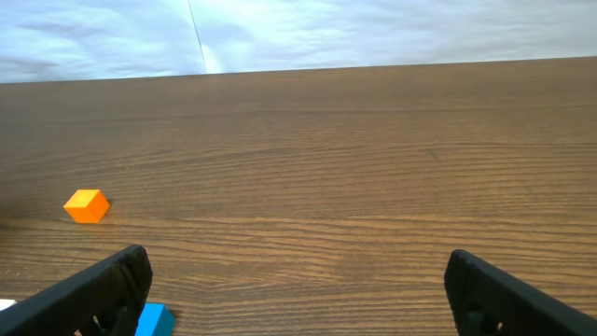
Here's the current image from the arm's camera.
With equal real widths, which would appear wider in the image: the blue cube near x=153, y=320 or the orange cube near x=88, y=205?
the blue cube
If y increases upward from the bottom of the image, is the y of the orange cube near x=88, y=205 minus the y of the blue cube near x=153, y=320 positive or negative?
positive
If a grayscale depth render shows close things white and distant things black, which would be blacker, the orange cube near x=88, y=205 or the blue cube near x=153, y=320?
the orange cube
